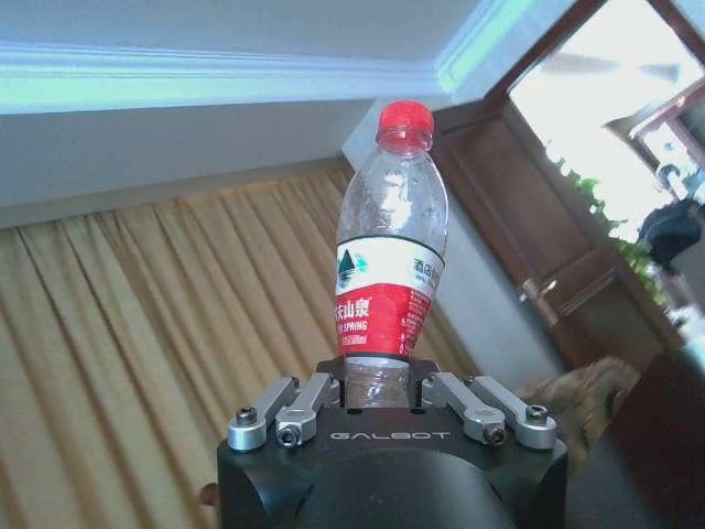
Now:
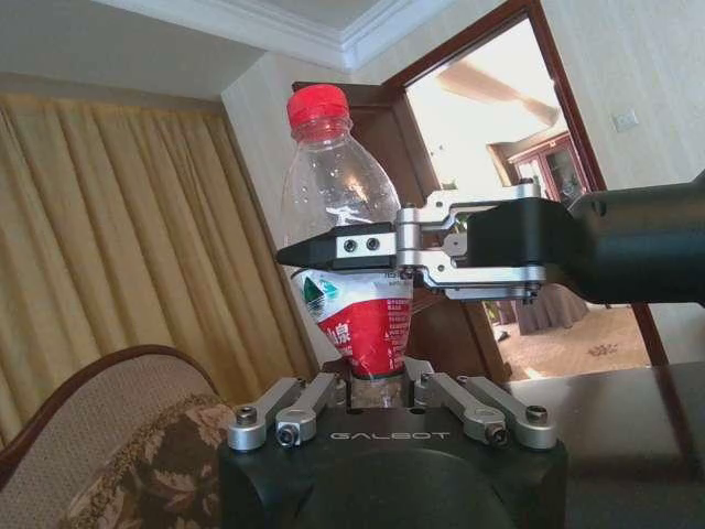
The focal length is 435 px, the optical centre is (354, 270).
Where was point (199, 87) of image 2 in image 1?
[324, 148]
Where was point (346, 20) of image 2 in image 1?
[437, 50]
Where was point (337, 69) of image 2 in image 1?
[436, 96]
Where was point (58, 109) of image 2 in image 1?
[221, 198]
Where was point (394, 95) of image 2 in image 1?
[500, 102]
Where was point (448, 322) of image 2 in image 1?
[616, 310]
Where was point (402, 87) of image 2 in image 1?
[506, 93]
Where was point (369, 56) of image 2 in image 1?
[466, 75]
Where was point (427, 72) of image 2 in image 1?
[529, 70]
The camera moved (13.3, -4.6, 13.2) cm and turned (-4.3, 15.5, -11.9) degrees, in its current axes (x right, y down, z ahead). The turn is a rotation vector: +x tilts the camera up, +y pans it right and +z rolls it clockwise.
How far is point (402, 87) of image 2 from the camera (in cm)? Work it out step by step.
In image 1: (506, 93)
Lens distortion: small
Corrected for the turn = (506, 93) rotated by (4.3, -15.5, 11.9) degrees = (421, 89)
Disparity in x = 421 - 402 = 19 px
Pixels from centre = 421 - 354 = 67 px
Depth = (focal length · move right - pixels from centre · move ahead) / disparity = (435 · 13.3 - 67 · 13.2) / 19 = (5785.5 - 884.4) / 19 = 4901.1 / 19 = 258.0 cm
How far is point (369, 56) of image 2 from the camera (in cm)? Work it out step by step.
In image 1: (466, 75)
Lens distortion: small
Corrected for the turn = (466, 75) rotated by (4.3, -15.5, 11.9) degrees = (389, 60)
Disparity in x = 389 - 369 = 20 px
Pixels from centre = 389 - 354 = 35 px
Depth = (focal length · move right - pixels from centre · move ahead) / disparity = (435 · 13.3 - 35 · 13.2) / 20 = (5785.5 - 462) / 20 = 5323.5 / 20 = 266.2 cm
